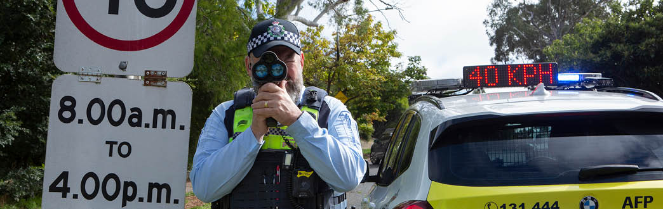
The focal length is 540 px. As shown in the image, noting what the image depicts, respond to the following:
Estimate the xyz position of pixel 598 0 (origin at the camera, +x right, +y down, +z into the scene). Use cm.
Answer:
(1974, -772, 3962)

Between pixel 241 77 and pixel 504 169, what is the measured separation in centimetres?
797

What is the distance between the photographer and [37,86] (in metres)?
9.16

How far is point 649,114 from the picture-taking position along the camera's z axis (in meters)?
2.34

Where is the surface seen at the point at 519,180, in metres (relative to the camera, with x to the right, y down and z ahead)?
(0.78, 0.32, 2.23)

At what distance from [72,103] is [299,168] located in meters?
0.90

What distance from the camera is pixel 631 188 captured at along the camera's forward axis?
2119mm

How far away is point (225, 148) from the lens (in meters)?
2.01

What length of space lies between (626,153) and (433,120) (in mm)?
831

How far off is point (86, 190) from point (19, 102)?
319 inches

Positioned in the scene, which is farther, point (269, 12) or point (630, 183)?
point (269, 12)

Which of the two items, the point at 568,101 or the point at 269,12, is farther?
the point at 269,12

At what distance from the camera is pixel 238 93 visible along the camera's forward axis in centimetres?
222

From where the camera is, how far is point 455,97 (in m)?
3.25

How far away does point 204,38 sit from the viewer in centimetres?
925

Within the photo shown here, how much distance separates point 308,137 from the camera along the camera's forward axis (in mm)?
1901

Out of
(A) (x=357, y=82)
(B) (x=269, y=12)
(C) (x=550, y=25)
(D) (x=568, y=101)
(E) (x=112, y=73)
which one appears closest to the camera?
(E) (x=112, y=73)

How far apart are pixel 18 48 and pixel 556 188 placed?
9.04 metres

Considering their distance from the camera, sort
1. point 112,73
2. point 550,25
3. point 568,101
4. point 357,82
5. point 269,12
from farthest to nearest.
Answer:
point 550,25 > point 357,82 > point 269,12 > point 568,101 > point 112,73

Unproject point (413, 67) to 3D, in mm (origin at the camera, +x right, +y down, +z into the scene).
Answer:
(5575, -2519, 36344)

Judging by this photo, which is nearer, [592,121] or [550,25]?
[592,121]

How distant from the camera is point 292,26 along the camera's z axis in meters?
2.29

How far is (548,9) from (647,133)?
1683 inches
